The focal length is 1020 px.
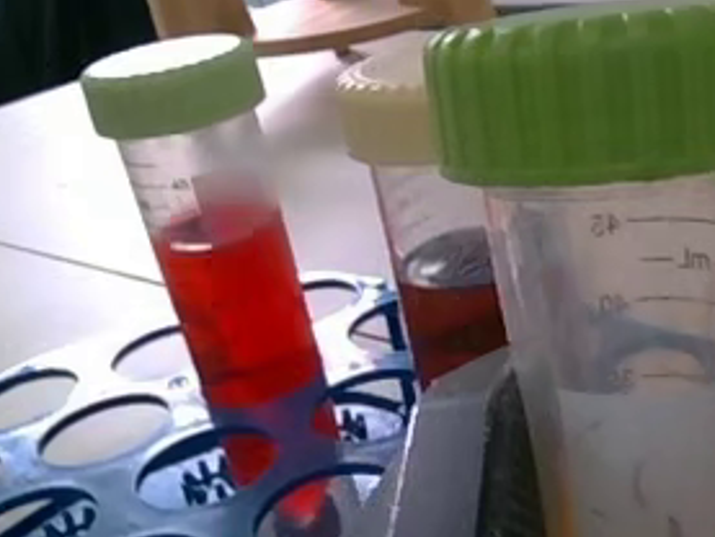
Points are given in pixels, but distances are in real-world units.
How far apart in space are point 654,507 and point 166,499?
0.13m

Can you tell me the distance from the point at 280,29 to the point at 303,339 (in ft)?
1.38

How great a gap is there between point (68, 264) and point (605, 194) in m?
0.44

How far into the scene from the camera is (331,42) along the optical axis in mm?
596

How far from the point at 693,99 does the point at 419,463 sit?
1.36 inches

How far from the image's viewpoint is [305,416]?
0.681ft

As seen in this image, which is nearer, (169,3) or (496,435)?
(496,435)

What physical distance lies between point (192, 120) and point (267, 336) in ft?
0.16

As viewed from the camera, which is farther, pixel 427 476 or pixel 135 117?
pixel 135 117

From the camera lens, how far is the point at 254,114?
221mm

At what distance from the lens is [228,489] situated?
0.20m

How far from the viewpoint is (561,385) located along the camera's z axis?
0.274ft

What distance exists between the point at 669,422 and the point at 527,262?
0.02m

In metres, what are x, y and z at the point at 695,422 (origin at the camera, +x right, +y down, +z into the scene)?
(0.028, 0.013, 0.081)

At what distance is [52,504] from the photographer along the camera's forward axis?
197mm

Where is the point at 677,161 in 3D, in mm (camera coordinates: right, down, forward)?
(23, -8, 70)

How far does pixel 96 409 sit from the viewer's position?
0.23m

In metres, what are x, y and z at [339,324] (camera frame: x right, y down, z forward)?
(-0.004, 0.013, 0.246)

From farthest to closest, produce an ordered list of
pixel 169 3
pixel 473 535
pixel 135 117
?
pixel 169 3 > pixel 135 117 > pixel 473 535

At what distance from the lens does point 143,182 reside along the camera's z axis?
0.21m

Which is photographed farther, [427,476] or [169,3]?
[169,3]

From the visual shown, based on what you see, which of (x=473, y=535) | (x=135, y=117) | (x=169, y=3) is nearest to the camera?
(x=473, y=535)

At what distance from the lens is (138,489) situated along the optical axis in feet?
0.65
